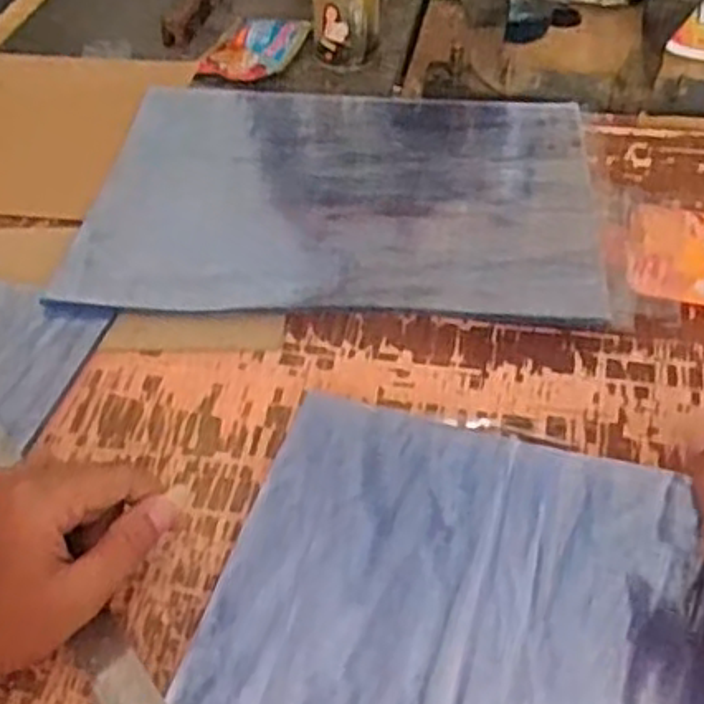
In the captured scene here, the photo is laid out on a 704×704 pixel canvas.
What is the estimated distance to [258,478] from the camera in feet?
1.70

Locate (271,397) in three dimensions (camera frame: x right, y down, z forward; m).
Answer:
(-0.049, 0.028, 0.561)

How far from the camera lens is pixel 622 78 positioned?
798 mm

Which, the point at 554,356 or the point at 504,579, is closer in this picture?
the point at 504,579

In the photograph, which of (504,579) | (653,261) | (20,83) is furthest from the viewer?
(20,83)

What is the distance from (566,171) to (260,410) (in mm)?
312

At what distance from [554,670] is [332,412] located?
189 millimetres

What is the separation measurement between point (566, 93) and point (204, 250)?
1.191 ft

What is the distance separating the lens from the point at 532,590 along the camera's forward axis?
448mm

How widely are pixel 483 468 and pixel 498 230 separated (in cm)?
20.2

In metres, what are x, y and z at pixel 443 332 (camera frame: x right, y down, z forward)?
(0.059, -0.012, 0.591)

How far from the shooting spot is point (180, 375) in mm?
577

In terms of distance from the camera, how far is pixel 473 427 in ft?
1.76

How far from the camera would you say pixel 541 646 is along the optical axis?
1.406 ft

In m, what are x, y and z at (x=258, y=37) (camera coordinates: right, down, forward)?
(-0.091, -0.307, 0.905)

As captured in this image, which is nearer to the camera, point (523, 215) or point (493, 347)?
point (493, 347)

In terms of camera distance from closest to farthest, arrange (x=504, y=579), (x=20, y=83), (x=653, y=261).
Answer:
(x=504, y=579) < (x=653, y=261) < (x=20, y=83)

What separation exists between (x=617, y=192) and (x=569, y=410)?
21.5 cm

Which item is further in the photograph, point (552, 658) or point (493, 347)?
point (493, 347)

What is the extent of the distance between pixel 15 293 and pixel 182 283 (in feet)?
0.37

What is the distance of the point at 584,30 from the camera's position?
2.996ft

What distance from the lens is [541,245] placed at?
2.045 ft

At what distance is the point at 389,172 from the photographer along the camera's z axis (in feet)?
2.29
